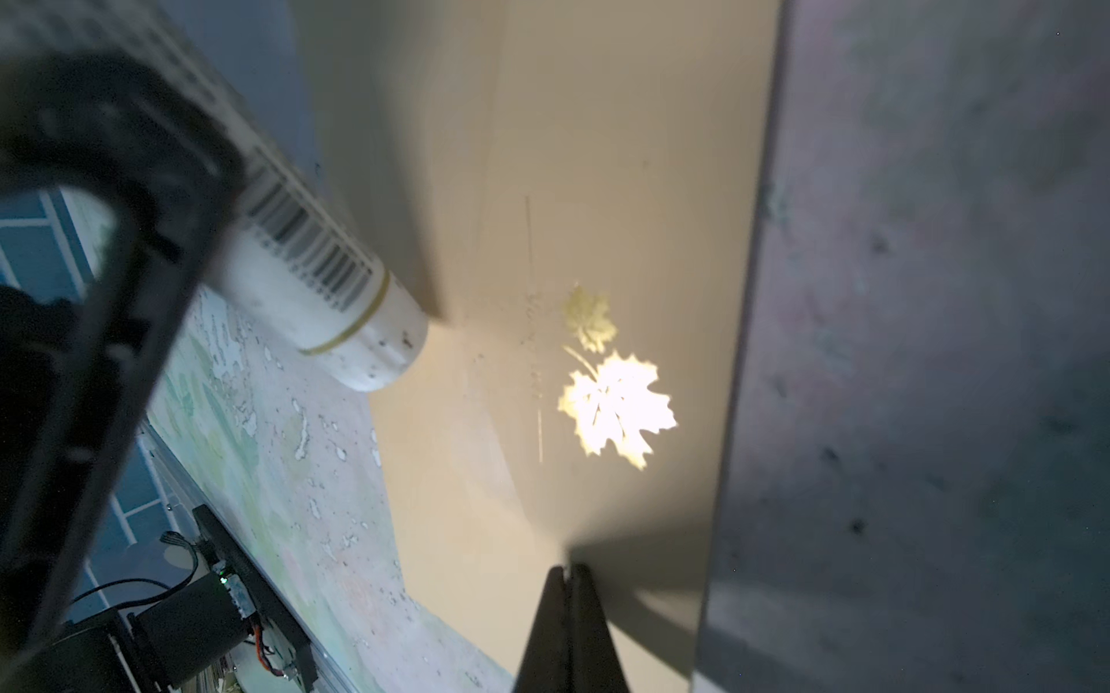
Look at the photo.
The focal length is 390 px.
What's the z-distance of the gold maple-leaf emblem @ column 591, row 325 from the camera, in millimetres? 72 mm
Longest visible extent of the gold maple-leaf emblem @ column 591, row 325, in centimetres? 1.2 cm
